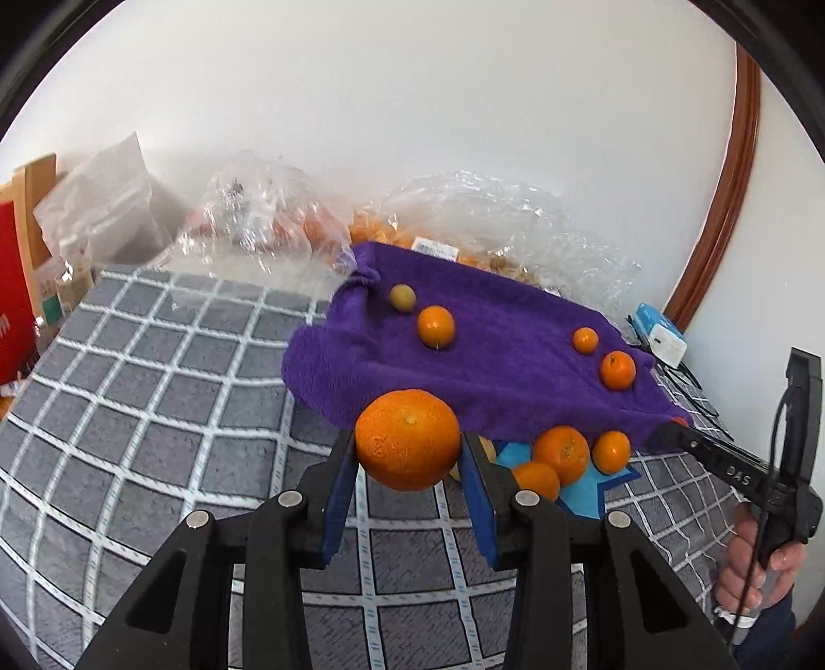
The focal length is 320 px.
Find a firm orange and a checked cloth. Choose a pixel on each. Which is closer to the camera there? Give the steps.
Firm orange: pixel (408, 438), depth ≈ 10.3 cm
Checked cloth: pixel (155, 413), depth ≈ 13.4 cm
Compare the depths: 10.3 < 13.4
Closer: firm orange
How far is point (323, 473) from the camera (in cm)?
8.6
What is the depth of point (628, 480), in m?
0.200
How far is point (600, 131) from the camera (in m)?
0.366
